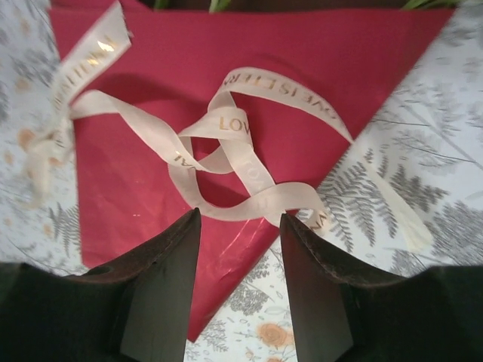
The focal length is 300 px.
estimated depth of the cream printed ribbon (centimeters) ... 22.5
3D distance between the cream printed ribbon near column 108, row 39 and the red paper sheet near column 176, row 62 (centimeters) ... 5.7
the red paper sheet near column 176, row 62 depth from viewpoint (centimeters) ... 22.0
